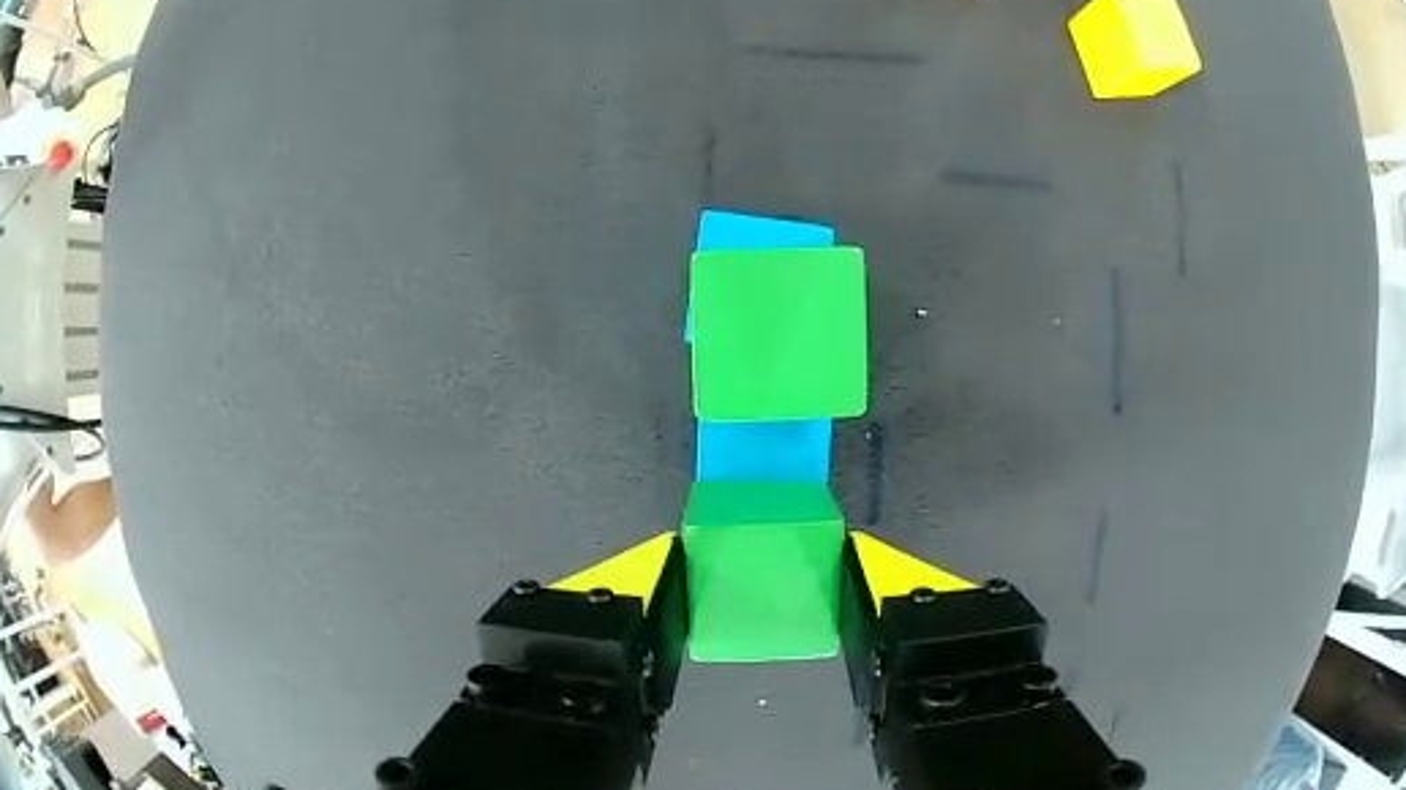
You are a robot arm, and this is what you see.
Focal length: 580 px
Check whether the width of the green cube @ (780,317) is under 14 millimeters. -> no
